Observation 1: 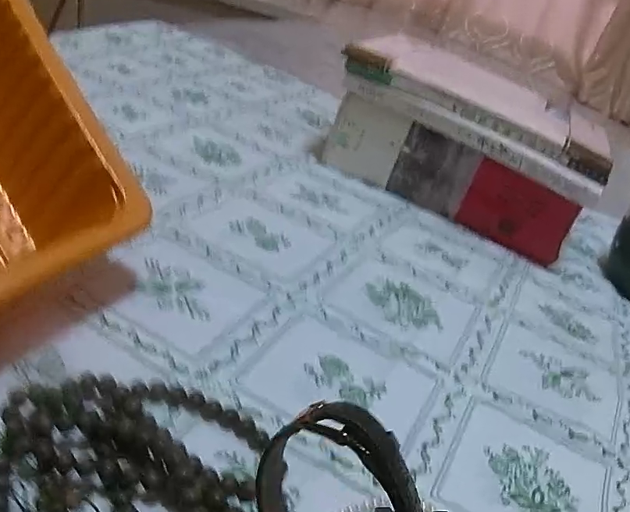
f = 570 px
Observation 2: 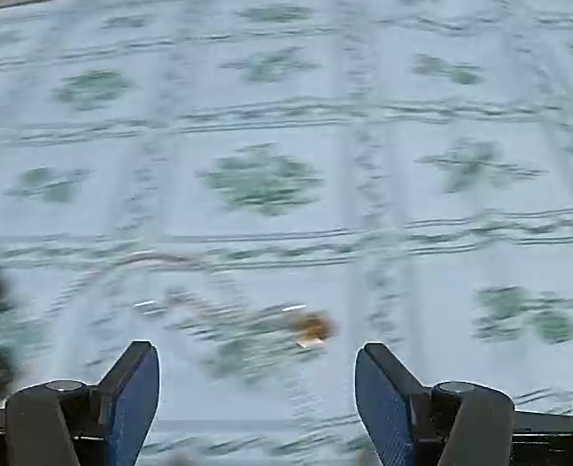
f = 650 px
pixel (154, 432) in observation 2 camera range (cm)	20.1
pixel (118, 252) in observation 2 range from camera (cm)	26.3
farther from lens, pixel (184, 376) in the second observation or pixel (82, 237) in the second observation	pixel (82, 237) in the second observation
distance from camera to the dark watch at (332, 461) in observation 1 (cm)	22.5
